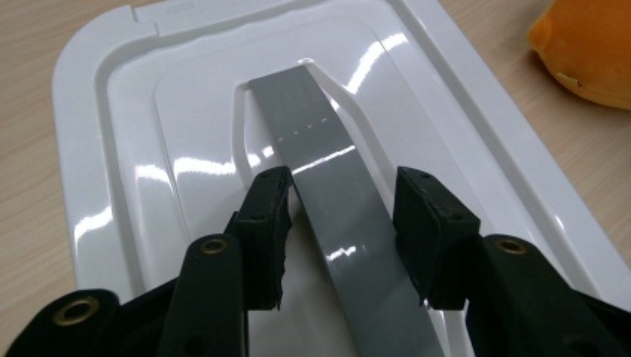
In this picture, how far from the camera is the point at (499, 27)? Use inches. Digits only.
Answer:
12.7
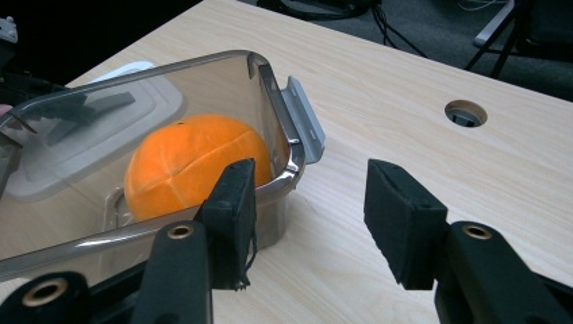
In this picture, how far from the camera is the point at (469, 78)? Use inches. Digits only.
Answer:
16.1
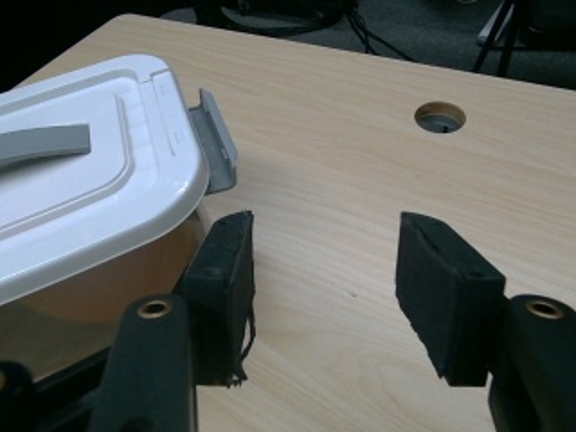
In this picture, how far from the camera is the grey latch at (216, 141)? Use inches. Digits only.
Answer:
10.1
